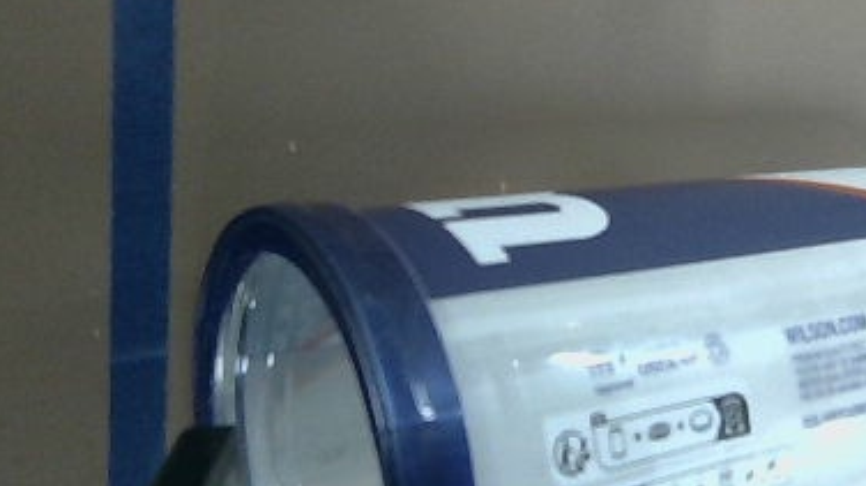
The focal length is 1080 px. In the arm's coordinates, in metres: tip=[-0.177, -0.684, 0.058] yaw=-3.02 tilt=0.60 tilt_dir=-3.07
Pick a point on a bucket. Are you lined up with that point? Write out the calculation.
Bucket: at (722, 401)
Where the gripper would land if lowered straight down: (563, 451)
Gap right in the picture ≈ 0.016 m
Gap up in the picture ≈ 0.009 m
Picture right, in the arm's axes = (cos(yaw), sin(yaw)) = (cos(-3.02), sin(-3.02)) = (-0.993, -0.121)
Picture up, in the arm's axes = (-sin(yaw), cos(yaw)) = (0.121, -0.993)
Move = gap right * picture right + gap up * picture up = 0.016 * (-0.993, -0.121) + 0.009 * (0.121, -0.993) = (-0.015, -0.011) m
Goal = tip + move = (-0.177, -0.684) + (-0.015, -0.011) = (-0.192, -0.695) m
Length of the move = sqrt((-0.015)^2 + (-0.011)^2) = 0.019 m
Lined up (within 0.02 m)? 0.019 < 0.02, so yes
